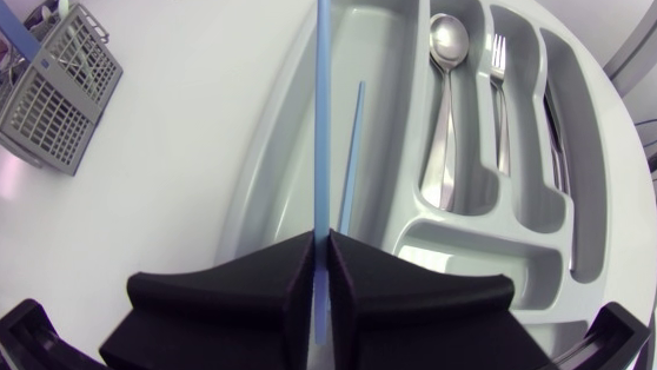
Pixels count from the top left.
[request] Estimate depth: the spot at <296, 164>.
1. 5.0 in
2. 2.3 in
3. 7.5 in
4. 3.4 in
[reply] 3.
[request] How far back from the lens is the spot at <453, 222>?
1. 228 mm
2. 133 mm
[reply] 2.
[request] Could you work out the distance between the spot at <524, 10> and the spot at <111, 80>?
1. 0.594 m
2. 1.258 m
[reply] 1.
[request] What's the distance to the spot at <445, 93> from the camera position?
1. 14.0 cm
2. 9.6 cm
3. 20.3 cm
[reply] 3.
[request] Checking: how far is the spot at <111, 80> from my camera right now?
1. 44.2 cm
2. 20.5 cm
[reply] 2.
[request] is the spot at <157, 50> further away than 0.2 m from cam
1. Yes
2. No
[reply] 1.
